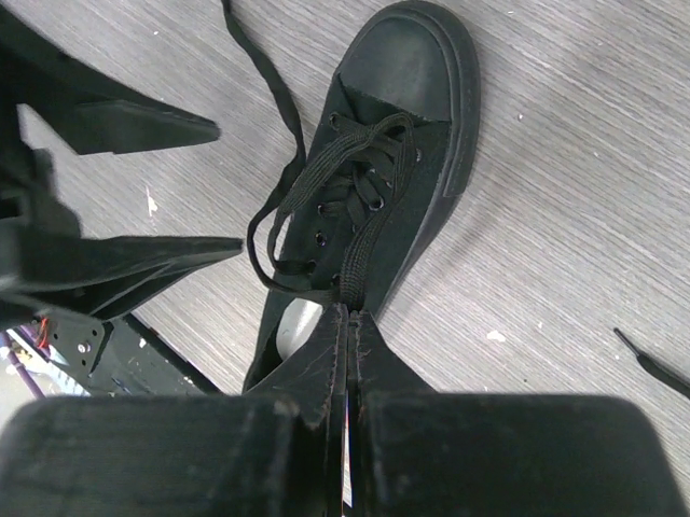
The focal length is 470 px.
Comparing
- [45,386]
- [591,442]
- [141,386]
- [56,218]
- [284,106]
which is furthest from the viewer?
[45,386]

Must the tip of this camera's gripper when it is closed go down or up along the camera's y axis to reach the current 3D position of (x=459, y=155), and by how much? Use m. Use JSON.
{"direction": "up", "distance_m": 0.071}

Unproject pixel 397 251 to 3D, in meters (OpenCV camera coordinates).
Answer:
(0.030, -0.004, 0.266)

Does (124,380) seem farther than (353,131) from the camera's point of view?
Yes

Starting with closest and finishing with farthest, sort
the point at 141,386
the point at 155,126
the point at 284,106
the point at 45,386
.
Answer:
the point at 155,126 → the point at 284,106 → the point at 141,386 → the point at 45,386

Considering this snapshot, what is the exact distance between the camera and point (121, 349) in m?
0.432

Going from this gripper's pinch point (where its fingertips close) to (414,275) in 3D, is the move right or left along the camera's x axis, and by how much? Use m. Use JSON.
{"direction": "right", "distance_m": 0.044}

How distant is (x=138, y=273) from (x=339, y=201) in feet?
0.351

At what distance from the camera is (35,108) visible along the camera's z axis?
21.0cm

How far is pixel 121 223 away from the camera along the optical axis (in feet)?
1.302

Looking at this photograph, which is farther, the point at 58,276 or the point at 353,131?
the point at 353,131

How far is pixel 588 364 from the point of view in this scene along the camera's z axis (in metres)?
0.269

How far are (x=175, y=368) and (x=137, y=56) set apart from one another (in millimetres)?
254

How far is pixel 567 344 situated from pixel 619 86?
14.4 cm

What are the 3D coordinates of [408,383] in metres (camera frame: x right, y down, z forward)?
(0.011, 0.022, 0.083)

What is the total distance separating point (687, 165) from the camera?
8.96 inches

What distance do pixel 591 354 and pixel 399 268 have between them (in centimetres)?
12.4

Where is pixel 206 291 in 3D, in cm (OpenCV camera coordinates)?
(-11.0, 2.6, 37.5)

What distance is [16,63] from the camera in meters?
0.185

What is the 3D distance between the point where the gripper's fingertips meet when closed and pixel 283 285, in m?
0.121

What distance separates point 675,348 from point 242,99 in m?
0.307

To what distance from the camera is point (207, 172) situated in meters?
0.348

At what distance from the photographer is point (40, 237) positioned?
0.165m

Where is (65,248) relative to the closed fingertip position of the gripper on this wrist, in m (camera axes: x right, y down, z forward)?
(-0.105, -0.021, 0.025)

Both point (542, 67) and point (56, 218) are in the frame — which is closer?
point (56, 218)

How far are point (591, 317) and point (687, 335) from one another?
0.048m

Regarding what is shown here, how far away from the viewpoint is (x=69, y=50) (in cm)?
37.4
